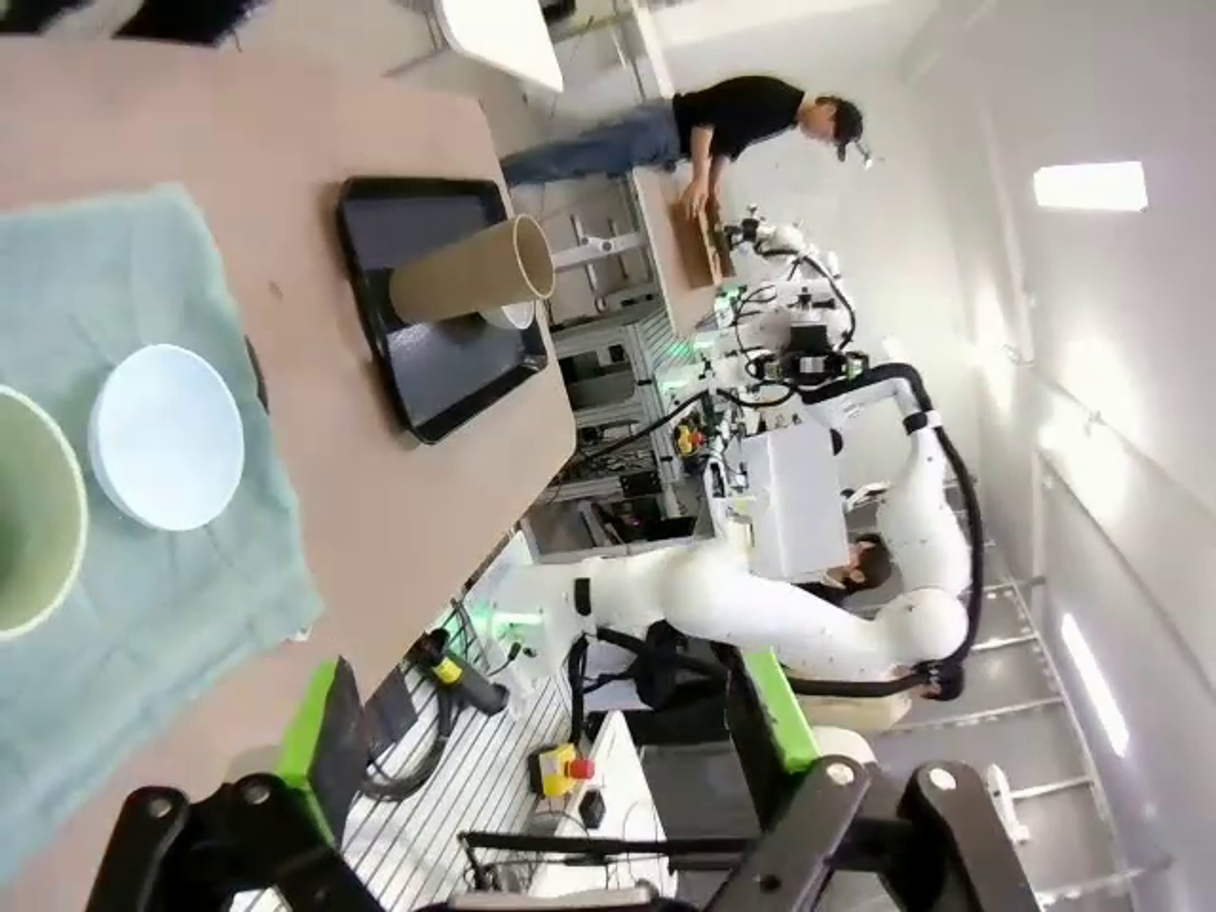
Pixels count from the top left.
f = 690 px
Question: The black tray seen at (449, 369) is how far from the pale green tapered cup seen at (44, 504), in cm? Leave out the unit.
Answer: 60.1

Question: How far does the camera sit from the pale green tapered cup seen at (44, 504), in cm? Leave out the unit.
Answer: 20.6

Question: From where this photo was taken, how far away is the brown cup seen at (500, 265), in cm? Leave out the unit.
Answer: 62.9

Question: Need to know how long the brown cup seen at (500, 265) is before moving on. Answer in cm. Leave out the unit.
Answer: 17.2

